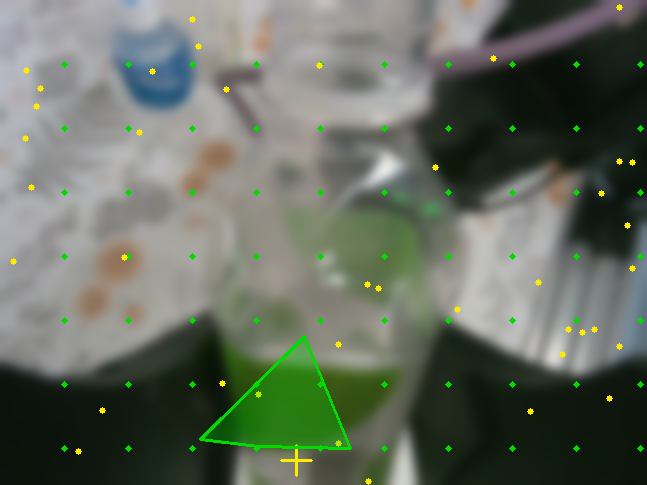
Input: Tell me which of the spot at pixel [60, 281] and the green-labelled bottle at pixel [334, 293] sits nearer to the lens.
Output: the green-labelled bottle at pixel [334, 293]
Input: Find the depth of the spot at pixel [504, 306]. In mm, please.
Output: ~403 mm
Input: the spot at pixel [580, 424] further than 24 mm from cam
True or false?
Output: true
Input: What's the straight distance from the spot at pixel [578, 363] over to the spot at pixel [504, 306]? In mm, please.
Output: ~89 mm
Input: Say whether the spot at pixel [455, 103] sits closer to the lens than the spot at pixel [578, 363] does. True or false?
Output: true
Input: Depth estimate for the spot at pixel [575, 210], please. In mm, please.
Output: ~462 mm
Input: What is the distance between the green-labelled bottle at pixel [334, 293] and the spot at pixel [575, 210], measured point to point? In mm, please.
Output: ~488 mm
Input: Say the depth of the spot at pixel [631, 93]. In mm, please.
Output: ~154 mm
